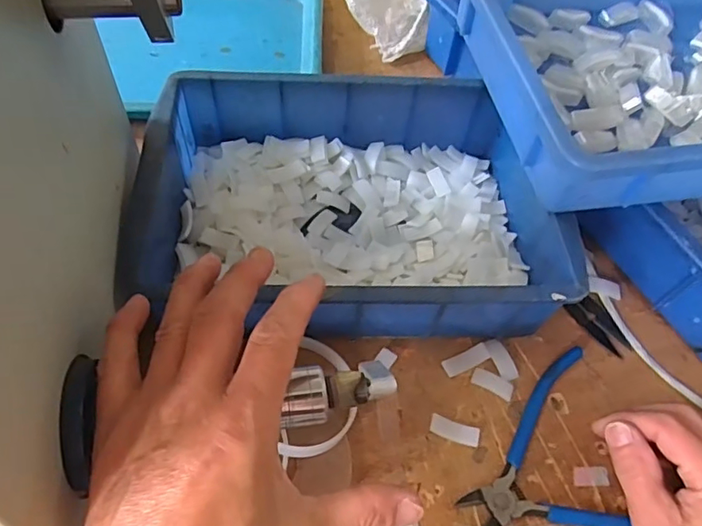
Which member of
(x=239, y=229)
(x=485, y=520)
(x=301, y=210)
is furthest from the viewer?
(x=301, y=210)

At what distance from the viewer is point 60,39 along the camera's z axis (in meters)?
0.26

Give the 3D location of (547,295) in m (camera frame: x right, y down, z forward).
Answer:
(0.120, 0.020, 0.334)

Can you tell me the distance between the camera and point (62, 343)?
0.23 meters

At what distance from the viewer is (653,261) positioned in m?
0.41

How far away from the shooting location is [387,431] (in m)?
0.36

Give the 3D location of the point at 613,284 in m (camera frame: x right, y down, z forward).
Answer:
(0.209, 0.018, 0.436)

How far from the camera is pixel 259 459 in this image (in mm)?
197

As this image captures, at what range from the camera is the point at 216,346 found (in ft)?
0.72

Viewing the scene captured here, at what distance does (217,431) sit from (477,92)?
35.5 centimetres

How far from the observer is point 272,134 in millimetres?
465

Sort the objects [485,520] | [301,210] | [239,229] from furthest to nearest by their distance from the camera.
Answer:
[301,210]
[239,229]
[485,520]

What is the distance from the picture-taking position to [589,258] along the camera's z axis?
0.46 metres

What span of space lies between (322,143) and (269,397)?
30.1cm

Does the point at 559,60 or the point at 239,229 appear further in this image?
the point at 559,60

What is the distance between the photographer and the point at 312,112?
0.45 metres

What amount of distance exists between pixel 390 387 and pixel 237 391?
8.2 centimetres

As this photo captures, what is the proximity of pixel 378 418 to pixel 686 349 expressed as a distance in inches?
9.64

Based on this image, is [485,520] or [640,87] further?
[640,87]

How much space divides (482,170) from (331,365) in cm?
22.4

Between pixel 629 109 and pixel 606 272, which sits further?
pixel 606 272

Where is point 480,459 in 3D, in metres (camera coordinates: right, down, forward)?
(0.086, 0.132, 0.361)

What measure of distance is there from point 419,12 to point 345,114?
201 mm
